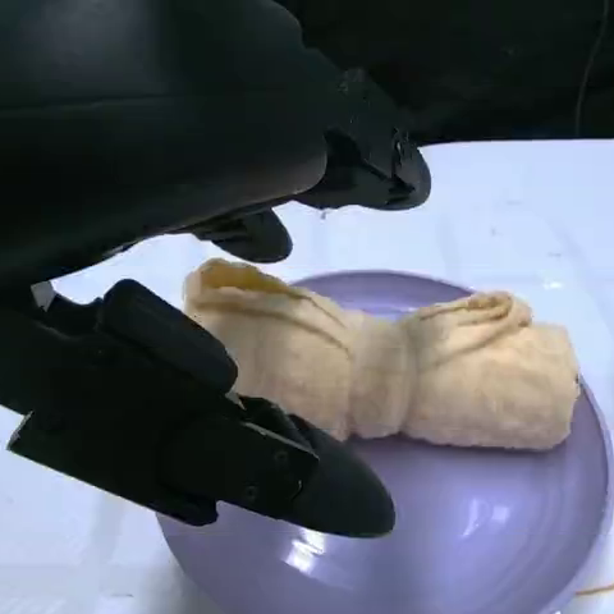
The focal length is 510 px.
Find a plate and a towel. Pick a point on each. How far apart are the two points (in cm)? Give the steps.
Plate: at (493, 539), depth ≈ 19.8 cm
Towel: at (393, 370), depth ≈ 20.8 cm
Gap across the image ≈ 7.7 cm
Depth gap = 20.8 − 19.8 = 1.0 cm
Total distance = √(gap across the image² + depth gap²) = √(7.7² + 1.0²) = 7.8 cm
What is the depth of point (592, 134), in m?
0.70
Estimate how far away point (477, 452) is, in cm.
22.7
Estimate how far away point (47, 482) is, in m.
0.23
